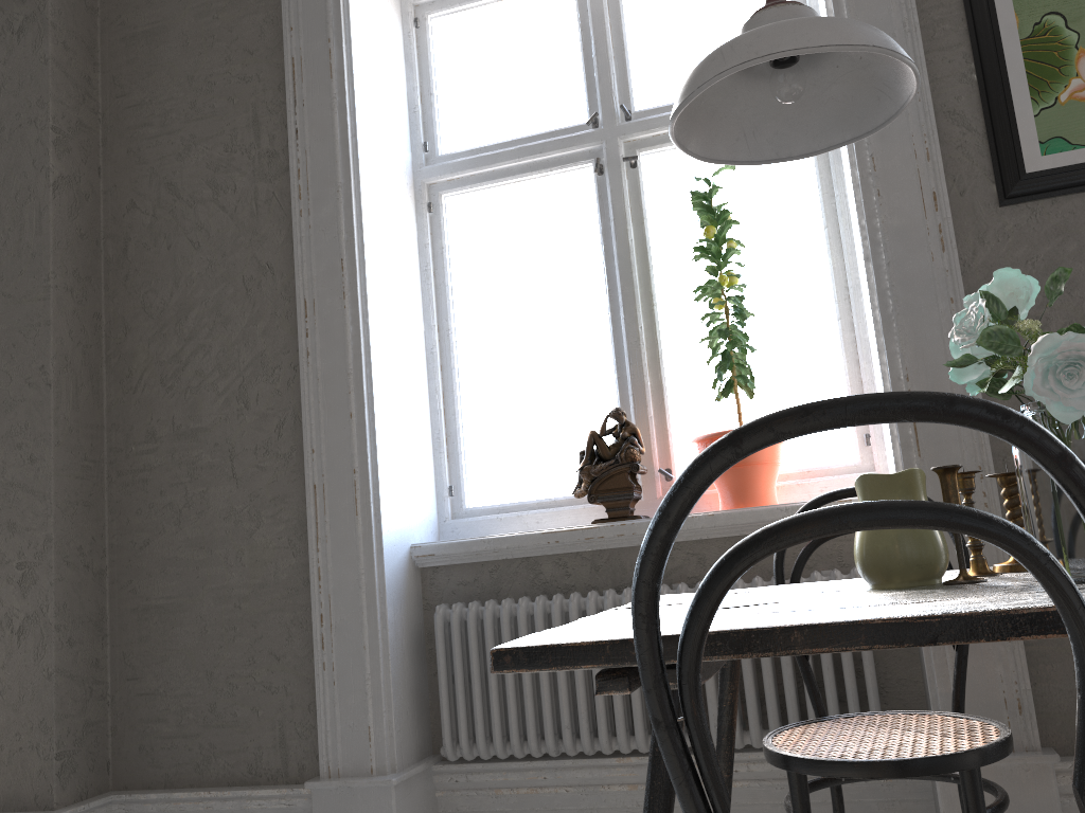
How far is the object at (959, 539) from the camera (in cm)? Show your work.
Endpoints: (950, 464), (964, 584)
Real size ≈ 17.3 cm
Size in pixels = sqrt((964 - 950)^2 + (584 - 464)^2) = 121 px
Focal length ≈ 940 px
Distance = focal length * real size / size in pixels = 940 * 17.3 / 121 = 134.4 cm
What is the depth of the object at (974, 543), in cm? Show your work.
Endpoints: (967, 471), (984, 576)
Real size ≈ 16.5 cm
Size in pixels = sqrt((984 - 967)^2 + (576 - 471)^2) = 106 px
Distance = focal length * real size / size in pixels = 940 * 16.5 / 106 = 146.3 cm
